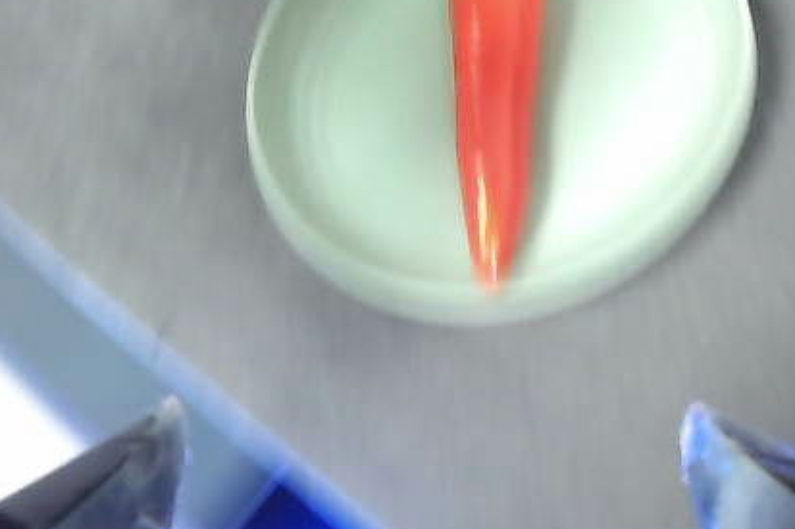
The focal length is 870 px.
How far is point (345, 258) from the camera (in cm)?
34.2
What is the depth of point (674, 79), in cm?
33.6
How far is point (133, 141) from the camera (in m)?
0.397
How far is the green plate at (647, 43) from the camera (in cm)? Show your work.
Real size ≈ 19.7 cm
Opposite edges: (247, 120), (752, 50)
Apparent size = √((752 − 247)² + (120 − 50)²) = 510 px
Depth = focal length × real size ÷ apparent size = 870 × 19.7 ÷ 510 = 33.6 cm
